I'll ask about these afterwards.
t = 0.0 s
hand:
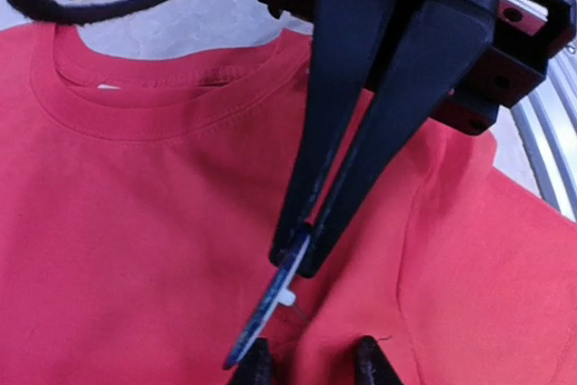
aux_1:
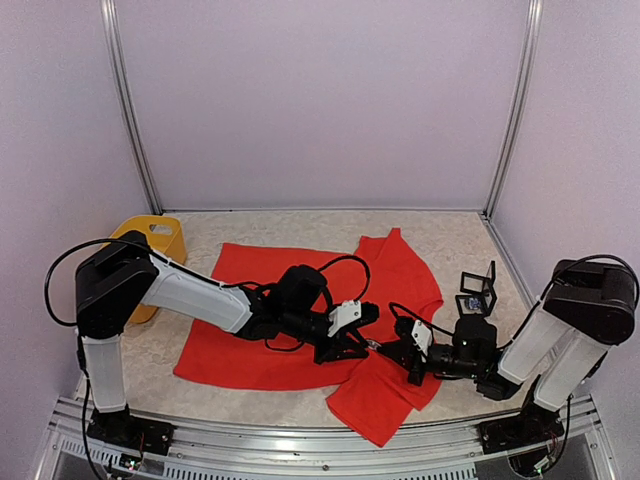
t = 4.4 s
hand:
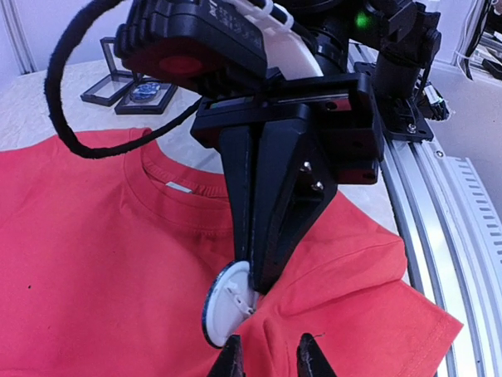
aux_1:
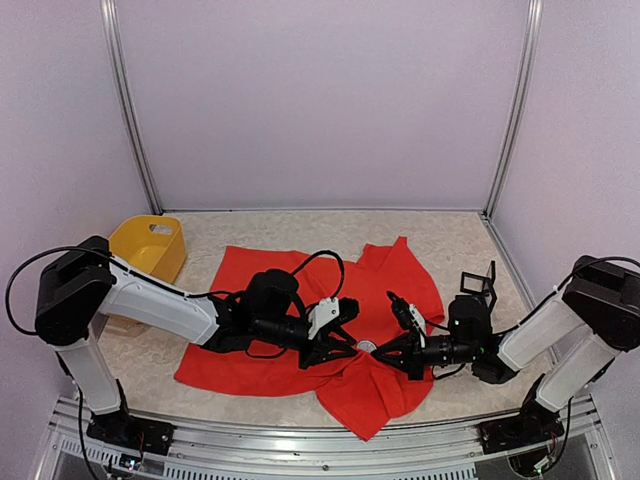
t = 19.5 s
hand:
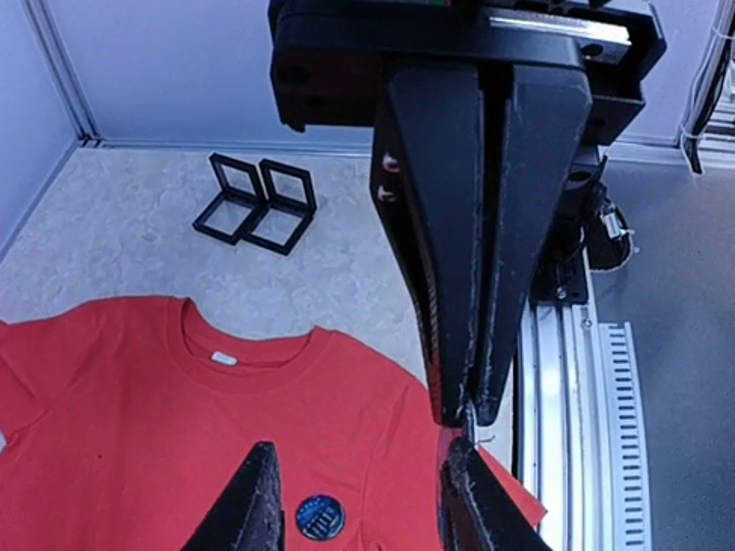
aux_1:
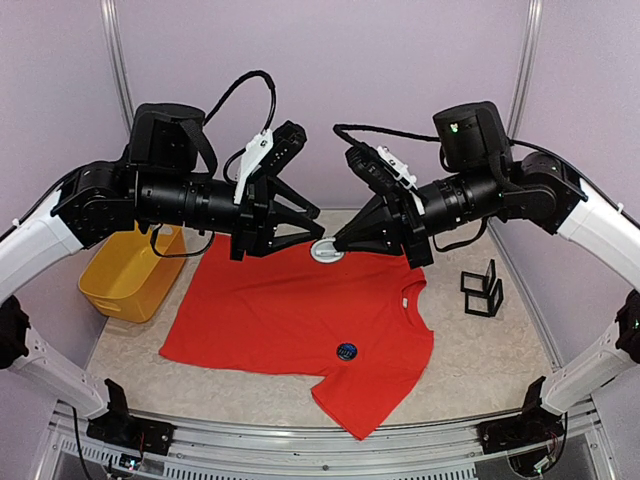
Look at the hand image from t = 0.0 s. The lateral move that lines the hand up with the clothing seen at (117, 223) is 8.6 cm left.
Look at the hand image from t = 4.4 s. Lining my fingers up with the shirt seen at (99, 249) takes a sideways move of 13.9 cm left.
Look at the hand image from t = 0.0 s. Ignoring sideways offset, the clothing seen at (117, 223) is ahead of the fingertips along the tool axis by 7.0 cm.
